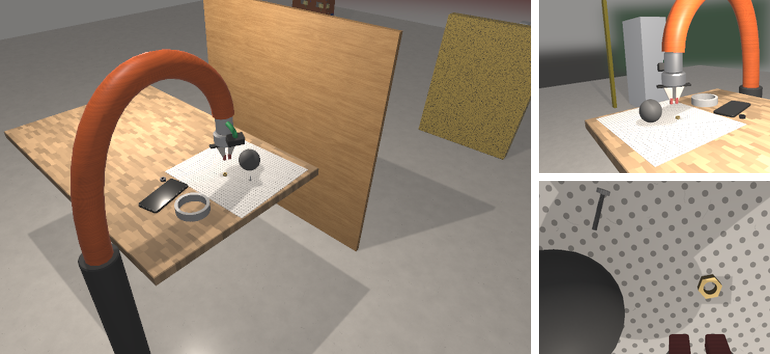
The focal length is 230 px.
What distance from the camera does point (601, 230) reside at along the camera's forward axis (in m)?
0.138

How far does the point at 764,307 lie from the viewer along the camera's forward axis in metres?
0.142

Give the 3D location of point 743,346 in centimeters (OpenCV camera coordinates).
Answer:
(6.2, 5.4, 15.1)

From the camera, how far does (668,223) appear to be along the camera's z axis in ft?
0.437

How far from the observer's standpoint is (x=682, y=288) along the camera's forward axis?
144mm

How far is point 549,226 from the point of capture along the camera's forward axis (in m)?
0.140

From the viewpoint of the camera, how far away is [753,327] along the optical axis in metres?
0.146

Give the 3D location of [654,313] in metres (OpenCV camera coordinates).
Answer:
(0.001, 0.031, 0.150)

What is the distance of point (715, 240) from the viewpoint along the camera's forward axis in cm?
13.3

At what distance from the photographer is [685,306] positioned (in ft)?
0.481

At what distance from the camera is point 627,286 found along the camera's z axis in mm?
147

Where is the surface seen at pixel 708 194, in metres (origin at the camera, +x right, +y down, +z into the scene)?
(0.031, -0.041, 0.127)
